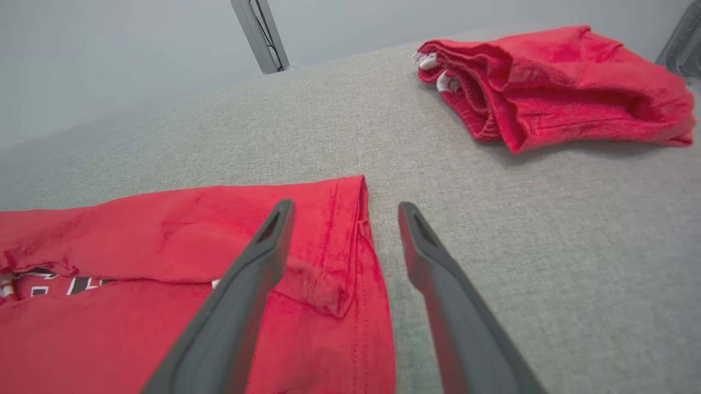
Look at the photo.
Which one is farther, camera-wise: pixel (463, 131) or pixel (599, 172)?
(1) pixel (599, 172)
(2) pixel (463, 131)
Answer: (2)
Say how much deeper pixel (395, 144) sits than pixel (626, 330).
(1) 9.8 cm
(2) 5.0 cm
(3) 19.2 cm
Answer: (1)
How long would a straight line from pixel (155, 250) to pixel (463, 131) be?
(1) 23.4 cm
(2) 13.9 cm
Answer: (1)
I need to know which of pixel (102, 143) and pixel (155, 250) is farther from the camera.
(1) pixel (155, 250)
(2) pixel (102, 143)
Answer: (2)
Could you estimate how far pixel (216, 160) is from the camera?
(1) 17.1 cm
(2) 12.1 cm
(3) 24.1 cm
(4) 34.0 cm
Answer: (3)
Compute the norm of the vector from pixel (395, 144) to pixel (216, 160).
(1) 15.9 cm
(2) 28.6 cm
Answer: (1)
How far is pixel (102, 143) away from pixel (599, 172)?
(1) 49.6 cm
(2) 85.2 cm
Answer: (1)
